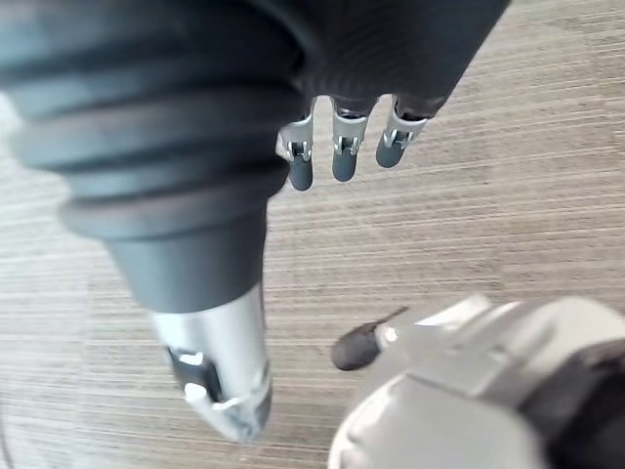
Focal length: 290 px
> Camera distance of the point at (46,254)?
About 93.1cm from the camera.
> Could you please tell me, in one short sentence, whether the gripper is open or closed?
The gripper appears to be open.
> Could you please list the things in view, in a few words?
Robotic fingers, a white and black object, streaked grey-beige surface
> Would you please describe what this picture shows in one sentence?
A black and silver robotic hand is seen close up above a streaked grey-beige surface, with a blurry white and black mechanical-looking part at the lower right.
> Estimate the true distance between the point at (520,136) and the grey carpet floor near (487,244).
My estimate is 24.9cm.
